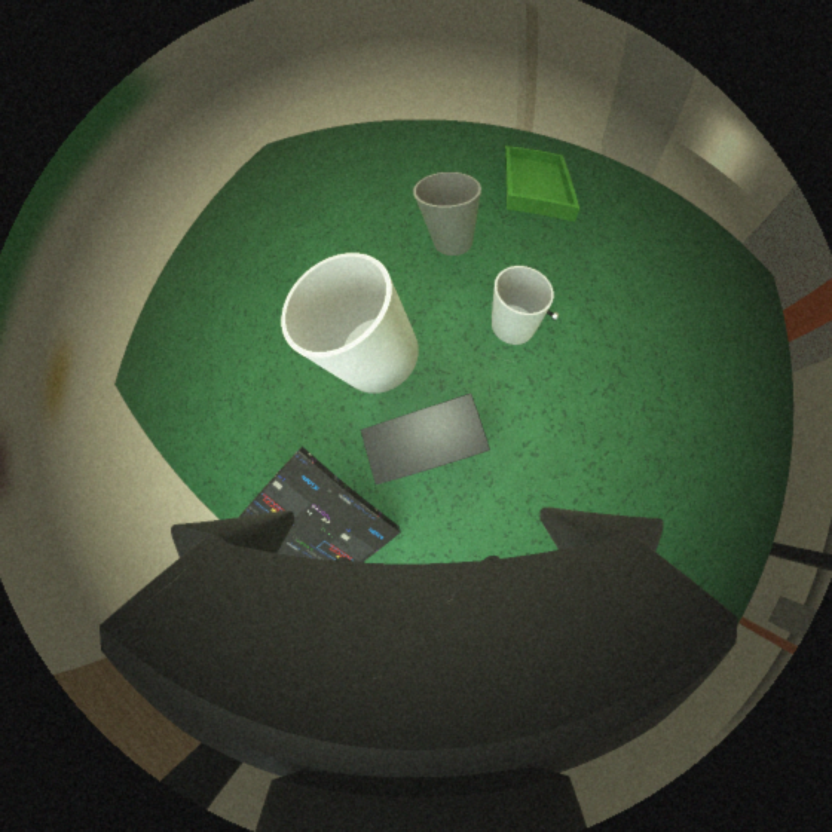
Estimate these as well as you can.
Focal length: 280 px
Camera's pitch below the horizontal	77°
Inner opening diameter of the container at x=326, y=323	4.2 inches
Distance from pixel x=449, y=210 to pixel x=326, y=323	8.4 inches
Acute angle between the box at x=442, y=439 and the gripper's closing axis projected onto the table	16°
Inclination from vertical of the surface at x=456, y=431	90°
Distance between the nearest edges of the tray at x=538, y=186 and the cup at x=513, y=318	8.4 inches
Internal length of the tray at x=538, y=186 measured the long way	7.7 inches
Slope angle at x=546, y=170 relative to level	2°
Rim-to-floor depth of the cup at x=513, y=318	3.3 inches
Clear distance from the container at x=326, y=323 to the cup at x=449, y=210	4.8 inches
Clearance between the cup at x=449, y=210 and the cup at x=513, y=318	4.0 inches
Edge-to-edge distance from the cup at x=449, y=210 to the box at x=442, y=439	9.0 inches
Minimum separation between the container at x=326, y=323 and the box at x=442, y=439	2.0 inches
